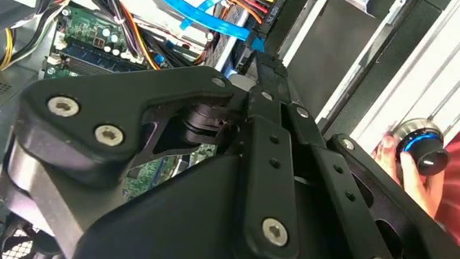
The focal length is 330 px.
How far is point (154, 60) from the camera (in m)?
0.32
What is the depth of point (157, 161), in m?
0.43
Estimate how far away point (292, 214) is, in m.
0.07
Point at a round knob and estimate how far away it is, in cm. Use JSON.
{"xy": [419, 137], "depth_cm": 43.5}
